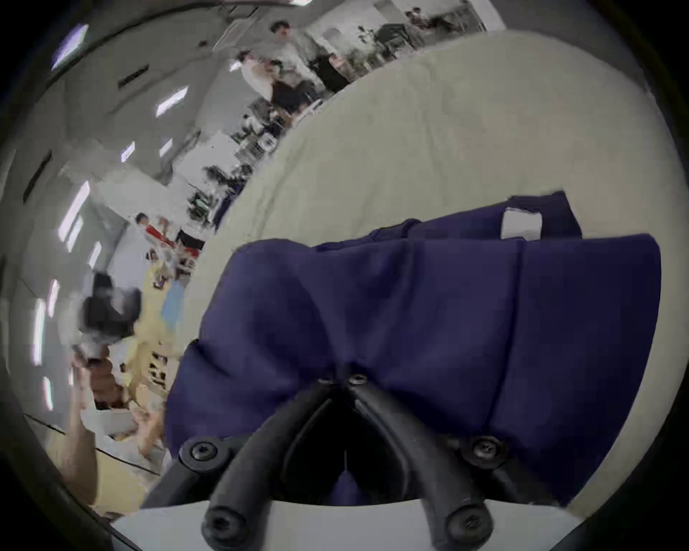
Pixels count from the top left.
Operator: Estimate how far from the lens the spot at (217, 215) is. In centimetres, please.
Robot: about 92.3 centimetres
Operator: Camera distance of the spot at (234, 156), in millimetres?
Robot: about 4050 millimetres
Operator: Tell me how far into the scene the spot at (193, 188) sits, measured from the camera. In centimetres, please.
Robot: about 379.2 centimetres
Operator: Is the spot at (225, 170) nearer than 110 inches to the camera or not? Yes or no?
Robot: no
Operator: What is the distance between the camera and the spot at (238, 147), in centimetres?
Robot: about 410.6 centimetres
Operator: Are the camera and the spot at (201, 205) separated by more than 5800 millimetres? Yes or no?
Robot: no
